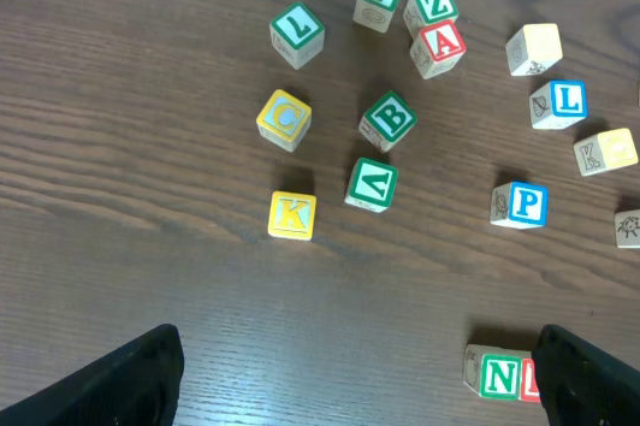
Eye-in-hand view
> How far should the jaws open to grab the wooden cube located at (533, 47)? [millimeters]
42 millimeters wide.
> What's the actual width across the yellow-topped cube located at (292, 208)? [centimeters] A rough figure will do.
My estimate is 3 centimeters.
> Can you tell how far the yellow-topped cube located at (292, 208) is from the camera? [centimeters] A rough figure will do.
It's roughly 27 centimeters from the lens.
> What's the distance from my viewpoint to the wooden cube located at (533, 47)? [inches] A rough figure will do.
That's 12 inches.
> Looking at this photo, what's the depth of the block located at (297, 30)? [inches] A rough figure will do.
The block located at (297, 30) sits about 11 inches away.
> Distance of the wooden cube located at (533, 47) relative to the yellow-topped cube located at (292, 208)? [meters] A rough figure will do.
About 0.23 meters.
